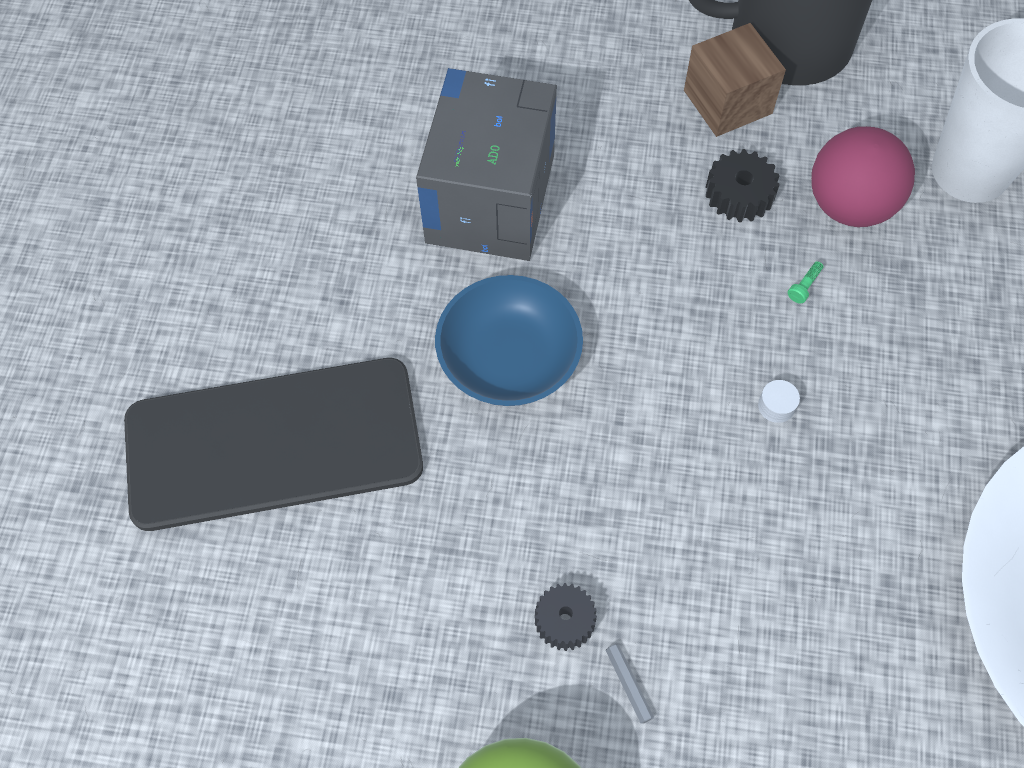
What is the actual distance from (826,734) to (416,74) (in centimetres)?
45.7

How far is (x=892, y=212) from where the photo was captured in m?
0.654

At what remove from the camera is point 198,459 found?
614 mm

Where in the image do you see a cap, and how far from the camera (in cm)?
[778, 401], 62.2 cm

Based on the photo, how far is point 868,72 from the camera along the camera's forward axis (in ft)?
2.411

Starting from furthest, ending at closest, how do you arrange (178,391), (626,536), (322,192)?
(322,192) > (178,391) > (626,536)

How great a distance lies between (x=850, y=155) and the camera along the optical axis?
0.641m

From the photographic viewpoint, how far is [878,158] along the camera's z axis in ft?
2.091

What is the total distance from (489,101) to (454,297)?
0.110m

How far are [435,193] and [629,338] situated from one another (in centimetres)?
13.4

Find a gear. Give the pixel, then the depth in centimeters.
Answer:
(742, 185), 67.9 centimeters

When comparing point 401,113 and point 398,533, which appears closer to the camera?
point 398,533

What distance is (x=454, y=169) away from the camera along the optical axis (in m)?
0.624

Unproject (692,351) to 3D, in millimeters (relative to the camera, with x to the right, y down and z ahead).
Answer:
(101, -18, 649)

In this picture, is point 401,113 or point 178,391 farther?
point 401,113

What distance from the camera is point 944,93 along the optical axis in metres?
0.727

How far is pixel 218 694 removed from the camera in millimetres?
569

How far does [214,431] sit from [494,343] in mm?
159

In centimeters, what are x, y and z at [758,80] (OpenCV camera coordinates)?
(14.4, -17.8, 68.1)
